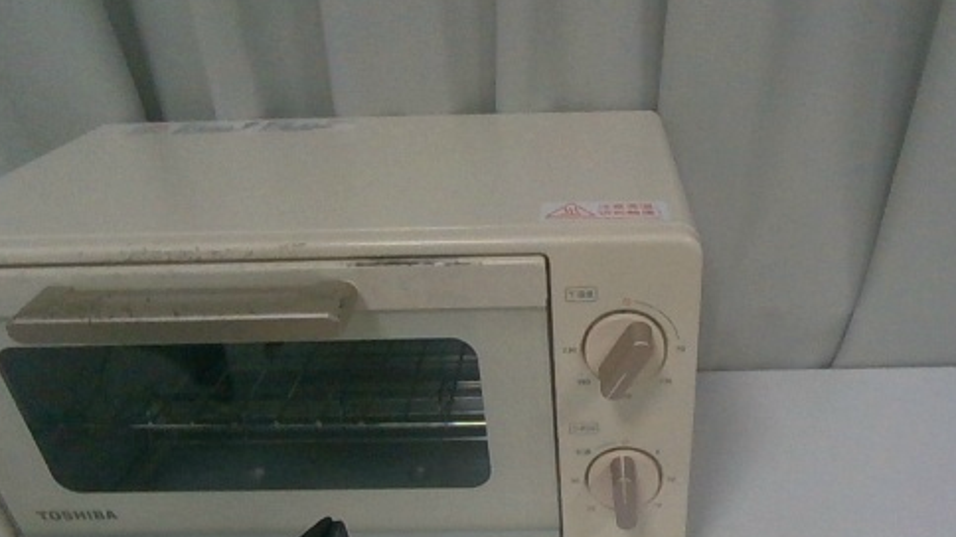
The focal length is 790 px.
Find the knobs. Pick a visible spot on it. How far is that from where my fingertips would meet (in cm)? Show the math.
Where the fingertips would meet: at (631, 524), depth ≈ 10.0 cm
Knobs: at (623, 356), depth ≈ 33.6 cm
Forward = object depth - fingertip depth = 33.6 - 10.0 = 23.6 cm
Right of the fingertips ≈ 1.5 cm
Down from the fingertips ≈ -1.9 cm
Total distance = sqrt(forward^2 + right^2 + down^2) = sqrt(23.6^2 + 1.5^2 + (-1.9)^2) = 23.7 cm
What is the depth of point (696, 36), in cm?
45.2
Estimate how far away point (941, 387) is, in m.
0.576
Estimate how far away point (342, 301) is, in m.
0.314
